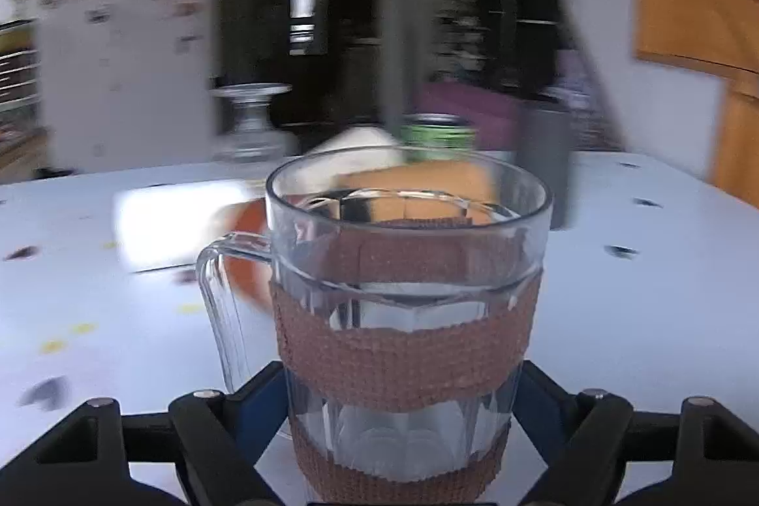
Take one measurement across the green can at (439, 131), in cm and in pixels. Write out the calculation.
True span ≈ 7.3 cm
Endpoints: (402, 129), (475, 133)
Span in the image = √((475 - 402)² + (133 - 129)²) = 73 px
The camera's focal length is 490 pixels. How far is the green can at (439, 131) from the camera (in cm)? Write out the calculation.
Depth = focal length × true span / span in the image = 490 × 7.3 / 73 = 49.0 cm
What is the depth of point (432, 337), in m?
0.10
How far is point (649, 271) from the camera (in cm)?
37.0
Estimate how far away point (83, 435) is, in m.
0.08
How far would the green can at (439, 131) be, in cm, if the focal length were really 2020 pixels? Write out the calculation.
Depth = focal length × true span / span in the image = 2020 × 7.3 / 73 = 202.0 cm
